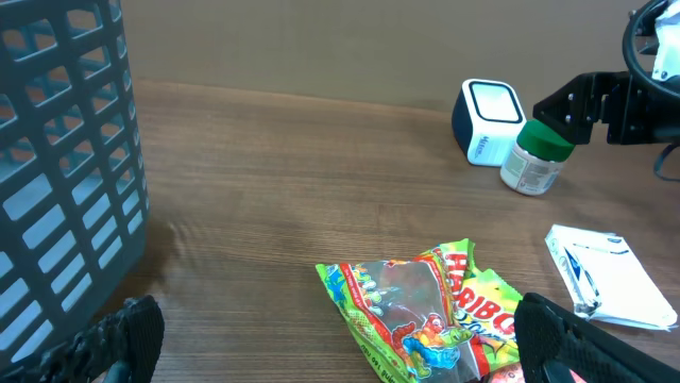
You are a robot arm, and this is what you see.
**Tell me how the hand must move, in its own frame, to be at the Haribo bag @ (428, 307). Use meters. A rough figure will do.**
right: 0.07 meters, down: 0.13 meters, forward: 0.13 meters

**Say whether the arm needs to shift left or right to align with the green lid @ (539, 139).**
right

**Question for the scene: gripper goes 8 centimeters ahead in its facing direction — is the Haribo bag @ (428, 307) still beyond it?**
yes

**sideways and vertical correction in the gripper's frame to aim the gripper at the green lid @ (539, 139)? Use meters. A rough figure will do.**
right: 0.24 meters, down: 0.06 meters

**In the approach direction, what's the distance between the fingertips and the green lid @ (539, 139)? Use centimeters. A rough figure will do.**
34 centimeters

